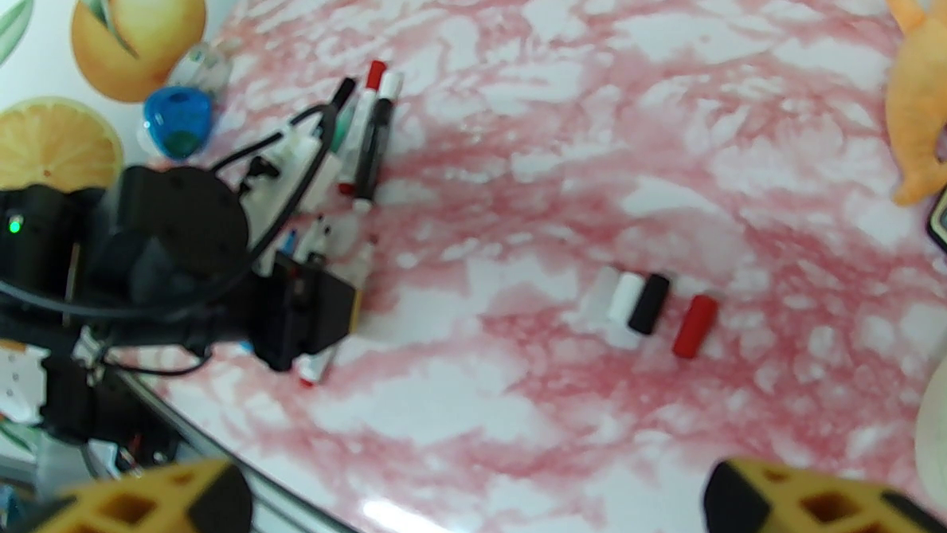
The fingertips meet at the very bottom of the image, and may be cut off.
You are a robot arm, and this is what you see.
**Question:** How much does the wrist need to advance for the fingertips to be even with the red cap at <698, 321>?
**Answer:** Approximately 0.182 metres

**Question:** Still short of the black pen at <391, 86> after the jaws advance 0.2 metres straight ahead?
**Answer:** Yes

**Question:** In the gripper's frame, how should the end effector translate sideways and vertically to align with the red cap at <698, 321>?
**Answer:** 0.128 metres to the right, 0.091 metres down

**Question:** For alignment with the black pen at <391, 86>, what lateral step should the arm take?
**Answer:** 0.084 metres to the left

